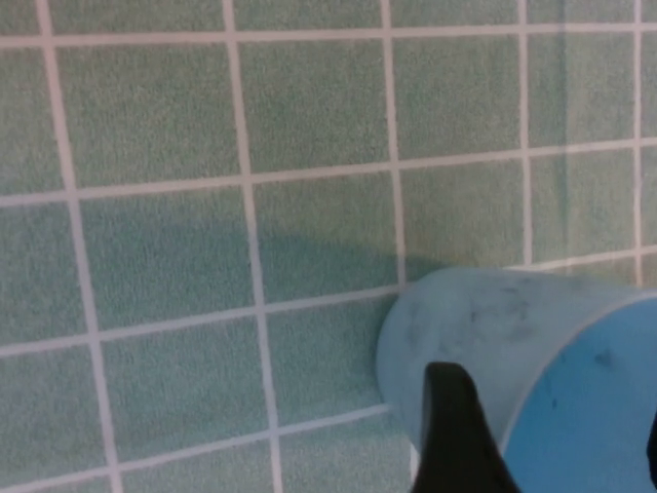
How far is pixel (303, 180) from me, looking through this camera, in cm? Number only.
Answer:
21.5
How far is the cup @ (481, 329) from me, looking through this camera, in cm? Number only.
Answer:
17.0
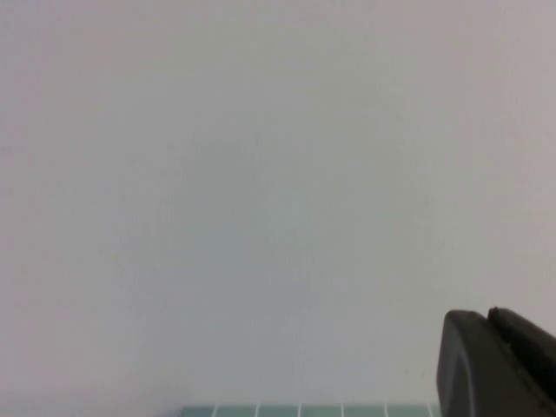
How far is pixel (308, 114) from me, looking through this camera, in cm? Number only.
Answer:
45.4
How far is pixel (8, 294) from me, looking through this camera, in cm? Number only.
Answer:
50.3
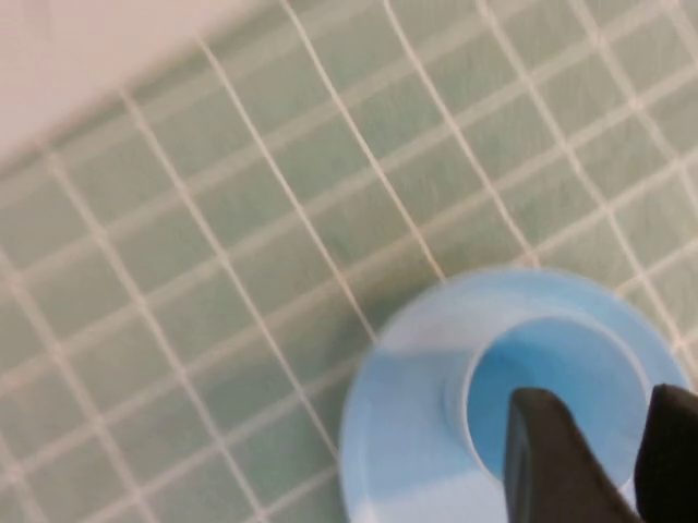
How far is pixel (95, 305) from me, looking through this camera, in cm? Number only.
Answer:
36.4
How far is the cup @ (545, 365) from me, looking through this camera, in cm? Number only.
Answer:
34.5
